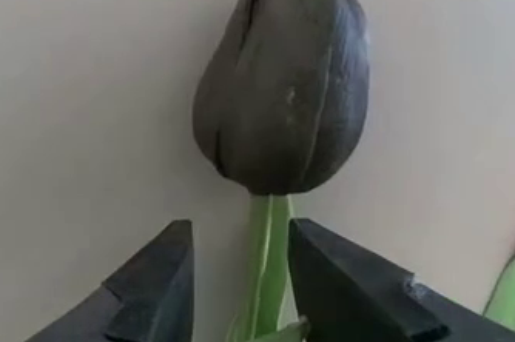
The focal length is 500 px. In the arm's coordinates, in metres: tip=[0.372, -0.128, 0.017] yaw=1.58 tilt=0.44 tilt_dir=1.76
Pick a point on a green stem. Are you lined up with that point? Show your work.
Green stem: pixel (273, 264)
Where the gripper would land: (209, 224)
Offset right in the picture: about 0.011 m
Offset up in the picture: about -0.009 m
Picture right, in the arm's axes = (cos(yaw), sin(yaw)) = (cos(1.58), sin(1.58)) = (-0.009, 1.000)
Picture up, in the arm's axes = (-sin(yaw), cos(yaw)) = (-1.000, -0.009)
Move = offset right * picture right + offset up * picture up = 0.011 * (-0.009, 1.000) + (-0.009) * (-1.000, -0.009) = (0.009, 0.011) m
Target = tip + move = (0.372, -0.128) + (0.009, 0.011) = (0.381, -0.117) m
Length of the move = sqrt(0.009^2 + 0.011^2) = 0.014 m
Lined up (within 0.02 m)? 0.014 < 0.02, so yes
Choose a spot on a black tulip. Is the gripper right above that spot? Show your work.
Black tulip: pixel (279, 73)
Where the gripper would land: (209, 224)
Offset right in the picture: about -0.001 m
Offset up in the picture: about 0.039 m
Picture right, in the arm's axes = (cos(yaw), sin(yaw)) = (cos(1.58), sin(1.58)) = (-0.009, 1.000)
Picture up, in the arm's axes = (-sin(yaw), cos(yaw)) = (-1.000, -0.009)
Move = offset right * picture right + offset up * picture up = -0.001 * (-0.009, 1.000) + 0.039 * (-1.000, -0.009) = (-0.039, -0.001) m
Target = tip + move = (0.372, -0.128) + (-0.039, -0.001) = (0.333, -0.129) m
Length of the move = sqrt((-0.039)^2 + (-0.001)^2) = 0.039 m
Lined up (within 0.02 m)? 0.039 >= 0.02, so no
